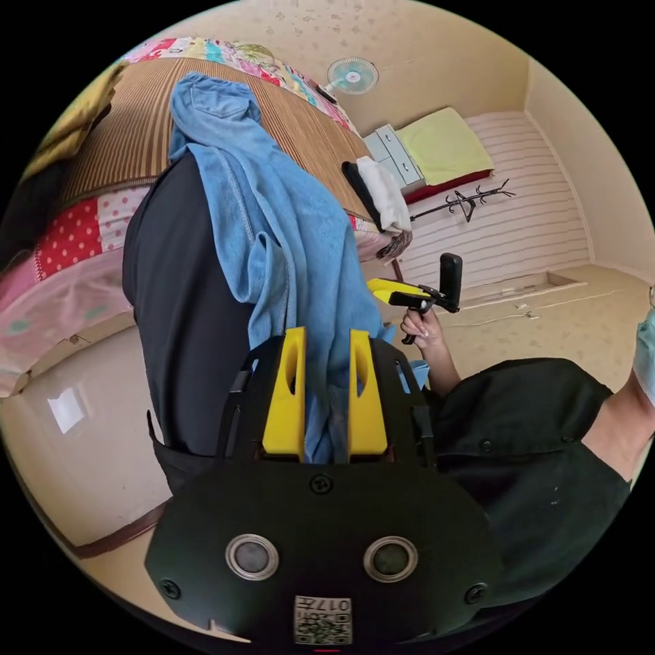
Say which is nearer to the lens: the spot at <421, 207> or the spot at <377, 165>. The spot at <377, 165>
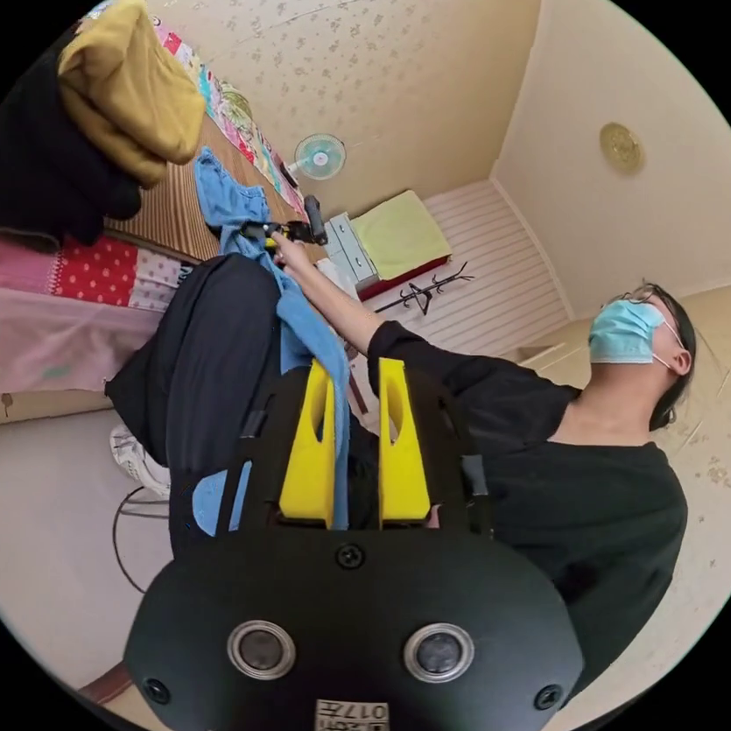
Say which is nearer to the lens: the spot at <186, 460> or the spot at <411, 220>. The spot at <186, 460>
